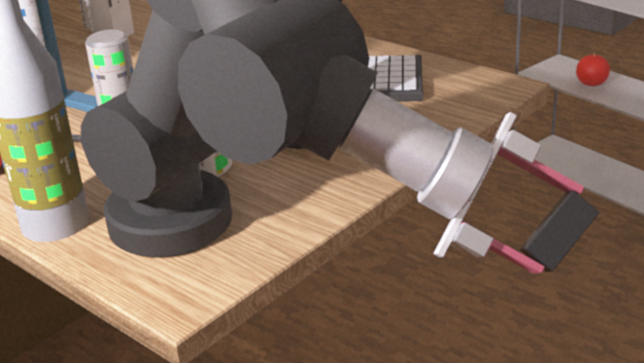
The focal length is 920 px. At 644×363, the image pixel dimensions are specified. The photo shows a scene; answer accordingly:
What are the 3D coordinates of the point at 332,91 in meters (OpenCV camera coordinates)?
(0.008, -0.067, 0.683)

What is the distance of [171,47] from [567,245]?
1.254 ft

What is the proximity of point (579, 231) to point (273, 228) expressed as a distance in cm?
37.2

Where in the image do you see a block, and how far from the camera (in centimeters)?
(559, 231), 71.8 centimeters

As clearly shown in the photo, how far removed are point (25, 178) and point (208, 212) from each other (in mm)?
194

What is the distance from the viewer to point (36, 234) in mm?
993

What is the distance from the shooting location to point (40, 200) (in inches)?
38.17

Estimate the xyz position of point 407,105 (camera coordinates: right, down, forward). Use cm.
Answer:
(11.4, -10.2, 123.3)

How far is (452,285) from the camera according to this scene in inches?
83.95

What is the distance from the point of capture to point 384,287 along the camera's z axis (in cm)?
214.1

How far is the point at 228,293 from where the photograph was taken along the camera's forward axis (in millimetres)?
899

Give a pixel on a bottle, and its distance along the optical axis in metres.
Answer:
(29,116), 0.922 metres

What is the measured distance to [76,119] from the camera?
1.257 metres

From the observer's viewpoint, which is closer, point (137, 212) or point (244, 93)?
point (244, 93)

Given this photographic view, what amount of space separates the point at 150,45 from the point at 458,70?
0.594 meters

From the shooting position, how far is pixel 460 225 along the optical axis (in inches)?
28.00

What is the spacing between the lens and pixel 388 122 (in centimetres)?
69.7

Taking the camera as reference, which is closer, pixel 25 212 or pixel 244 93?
pixel 244 93
